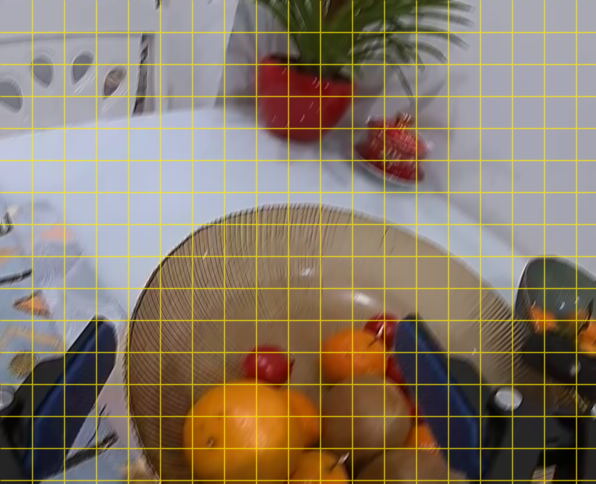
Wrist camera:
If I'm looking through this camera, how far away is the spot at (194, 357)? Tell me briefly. Its depth is about 20.9cm.
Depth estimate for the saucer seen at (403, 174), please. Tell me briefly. I'd estimate 53.1cm.
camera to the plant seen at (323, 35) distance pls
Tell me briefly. Maybe 46.6cm.
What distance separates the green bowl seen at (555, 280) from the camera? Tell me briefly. Its depth is about 36.2cm.
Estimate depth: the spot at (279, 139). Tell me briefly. Close to 56.3cm.
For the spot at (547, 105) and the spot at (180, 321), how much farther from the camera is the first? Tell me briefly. Something like 23.2cm.
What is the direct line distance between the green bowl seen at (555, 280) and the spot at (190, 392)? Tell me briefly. ~39.5cm
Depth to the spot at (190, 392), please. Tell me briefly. Depth: 19.5cm.
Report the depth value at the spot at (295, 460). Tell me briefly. 14.9cm or so.
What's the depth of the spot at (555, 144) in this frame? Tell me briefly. Roughly 44.6cm from the viewpoint.
